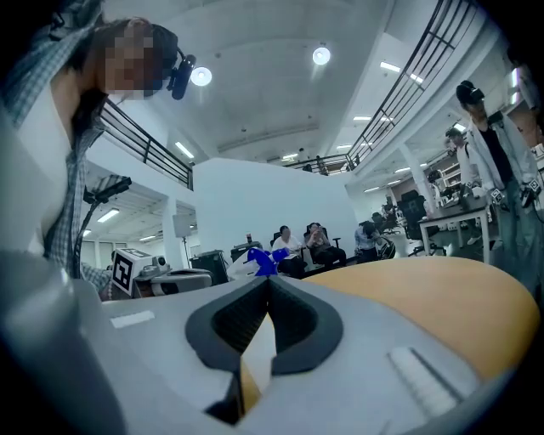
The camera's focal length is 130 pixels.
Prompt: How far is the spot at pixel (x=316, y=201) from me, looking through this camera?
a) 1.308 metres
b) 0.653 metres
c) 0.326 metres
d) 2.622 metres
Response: d

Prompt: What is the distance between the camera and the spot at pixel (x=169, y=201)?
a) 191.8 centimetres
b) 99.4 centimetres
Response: a

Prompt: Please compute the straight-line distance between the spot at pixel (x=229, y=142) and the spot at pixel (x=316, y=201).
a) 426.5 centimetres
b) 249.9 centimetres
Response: a

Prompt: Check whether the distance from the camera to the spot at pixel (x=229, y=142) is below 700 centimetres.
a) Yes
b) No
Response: a

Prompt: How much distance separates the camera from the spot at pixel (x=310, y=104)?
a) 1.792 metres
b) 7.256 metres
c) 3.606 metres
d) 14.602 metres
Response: c

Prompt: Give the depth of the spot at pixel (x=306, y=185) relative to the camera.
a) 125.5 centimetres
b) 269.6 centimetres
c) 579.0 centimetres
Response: b

